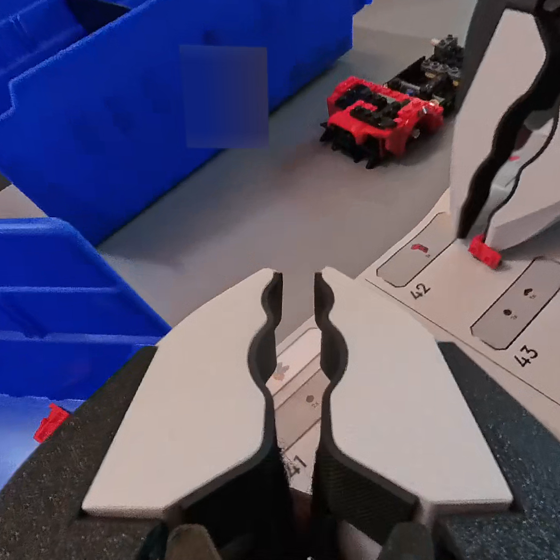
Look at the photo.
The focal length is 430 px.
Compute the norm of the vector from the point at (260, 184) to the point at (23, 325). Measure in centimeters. 16.8
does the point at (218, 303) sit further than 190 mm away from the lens no
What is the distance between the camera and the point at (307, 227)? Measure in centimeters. 24.9
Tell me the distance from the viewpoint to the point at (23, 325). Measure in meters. 0.166
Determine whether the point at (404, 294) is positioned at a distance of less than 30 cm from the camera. yes
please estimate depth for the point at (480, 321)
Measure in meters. 0.181
